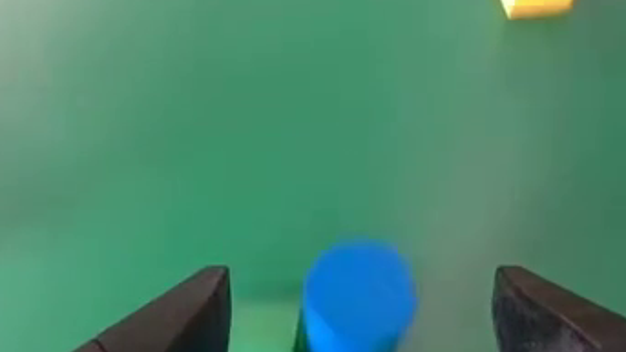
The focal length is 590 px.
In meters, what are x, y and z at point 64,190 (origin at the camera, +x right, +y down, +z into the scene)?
(-0.100, 0.006, 0.239)

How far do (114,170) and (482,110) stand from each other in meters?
0.156

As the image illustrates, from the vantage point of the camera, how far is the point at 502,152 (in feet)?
0.794

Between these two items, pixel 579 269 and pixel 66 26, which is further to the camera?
pixel 66 26

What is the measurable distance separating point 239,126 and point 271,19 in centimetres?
6.2

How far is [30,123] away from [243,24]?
0.105 m

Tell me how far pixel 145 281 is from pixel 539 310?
0.164 metres

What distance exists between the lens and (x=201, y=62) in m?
0.270

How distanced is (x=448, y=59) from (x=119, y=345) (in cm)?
22.4

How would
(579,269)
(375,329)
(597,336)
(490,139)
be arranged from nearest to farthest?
1. (597,336)
2. (375,329)
3. (579,269)
4. (490,139)

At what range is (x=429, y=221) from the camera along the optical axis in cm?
22.7

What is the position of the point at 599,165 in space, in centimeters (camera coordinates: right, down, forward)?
(11.5, -0.4, 23.8)

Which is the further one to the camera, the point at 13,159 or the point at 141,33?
the point at 141,33

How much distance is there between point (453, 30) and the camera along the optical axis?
275 mm

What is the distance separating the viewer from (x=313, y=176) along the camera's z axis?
23.9 centimetres

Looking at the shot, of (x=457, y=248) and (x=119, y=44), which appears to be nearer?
(x=457, y=248)

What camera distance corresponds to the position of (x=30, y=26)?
0.284 meters

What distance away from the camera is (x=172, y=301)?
0.286 feet

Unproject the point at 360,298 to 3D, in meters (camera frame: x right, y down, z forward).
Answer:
(0.012, 0.031, 0.148)

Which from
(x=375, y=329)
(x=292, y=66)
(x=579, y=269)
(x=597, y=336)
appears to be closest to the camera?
(x=597, y=336)

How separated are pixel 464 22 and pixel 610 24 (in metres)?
0.067

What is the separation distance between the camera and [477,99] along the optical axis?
255 millimetres

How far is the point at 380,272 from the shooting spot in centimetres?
15.1
